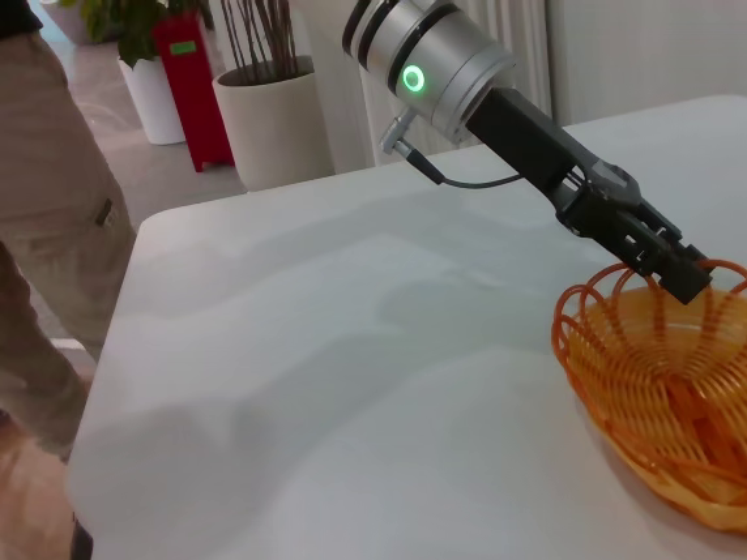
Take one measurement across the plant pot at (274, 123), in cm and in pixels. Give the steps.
Actual size: about 22.8 cm
Edges: (227, 134), (322, 114)
Apparent size = sqrt((322 - 227)^2 + (134 - 114)^2) = 97 px
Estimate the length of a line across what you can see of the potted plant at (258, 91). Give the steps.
Actual size: about 22.9 cm
Edges: (217, 100), (314, 80)
Apparent size = sqrt((314 - 217)^2 + (100 - 80)^2) = 99 px
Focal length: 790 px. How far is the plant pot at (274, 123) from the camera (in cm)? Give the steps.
Distance from the camera = focal length * actual size / apparent size = 790 * 22.8 / 97 = 185.7 cm
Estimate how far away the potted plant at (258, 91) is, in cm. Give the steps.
Distance from the camera = focal length * actual size / apparent size = 790 * 22.9 / 99 = 182.7 cm
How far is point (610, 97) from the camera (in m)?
1.574
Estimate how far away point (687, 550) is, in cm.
31.0
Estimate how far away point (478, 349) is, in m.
0.456
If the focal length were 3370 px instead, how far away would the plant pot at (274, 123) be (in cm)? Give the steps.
Distance from the camera = focal length * actual size / apparent size = 3370 * 22.8 / 97 = 792.1 cm
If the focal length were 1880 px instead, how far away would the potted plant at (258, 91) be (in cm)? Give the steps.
Distance from the camera = focal length * actual size / apparent size = 1880 * 22.9 / 99 = 434.9 cm
